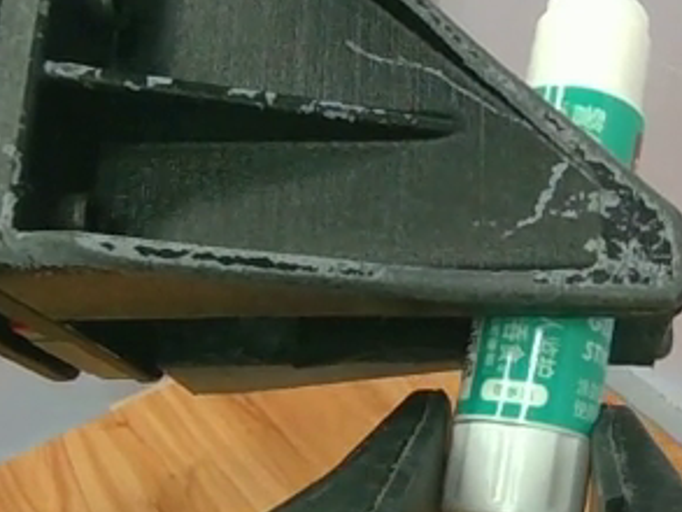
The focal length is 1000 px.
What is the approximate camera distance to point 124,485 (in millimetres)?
678

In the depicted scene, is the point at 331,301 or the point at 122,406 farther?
the point at 122,406

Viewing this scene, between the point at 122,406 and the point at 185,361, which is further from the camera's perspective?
the point at 122,406

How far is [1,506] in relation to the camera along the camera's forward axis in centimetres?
68.2

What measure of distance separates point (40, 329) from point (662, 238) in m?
0.080

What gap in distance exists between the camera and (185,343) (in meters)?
0.155

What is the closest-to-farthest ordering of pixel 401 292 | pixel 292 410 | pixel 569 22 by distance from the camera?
pixel 401 292 → pixel 569 22 → pixel 292 410

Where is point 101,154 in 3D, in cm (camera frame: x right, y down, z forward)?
(-2.8, -1.2, 13.1)

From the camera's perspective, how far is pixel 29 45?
0.121m

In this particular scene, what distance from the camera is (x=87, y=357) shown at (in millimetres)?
153

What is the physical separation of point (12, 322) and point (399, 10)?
0.066 meters

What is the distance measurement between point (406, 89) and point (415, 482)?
5.0cm

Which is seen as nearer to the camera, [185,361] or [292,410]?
[185,361]

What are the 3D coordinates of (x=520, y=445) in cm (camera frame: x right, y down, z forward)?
(2.3, 2.4, 12.3)

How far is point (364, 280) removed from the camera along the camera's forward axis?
11.8 centimetres

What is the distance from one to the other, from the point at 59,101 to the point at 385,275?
4.2cm

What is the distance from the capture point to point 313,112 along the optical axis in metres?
0.126

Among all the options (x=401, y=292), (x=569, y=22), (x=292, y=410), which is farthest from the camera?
(x=292, y=410)

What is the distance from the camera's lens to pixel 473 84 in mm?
129

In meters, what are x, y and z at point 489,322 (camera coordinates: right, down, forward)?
(0.019, 0.009, 0.128)

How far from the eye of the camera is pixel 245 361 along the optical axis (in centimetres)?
15.3

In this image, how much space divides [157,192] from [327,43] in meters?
0.028

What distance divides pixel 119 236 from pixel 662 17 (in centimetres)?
48.7
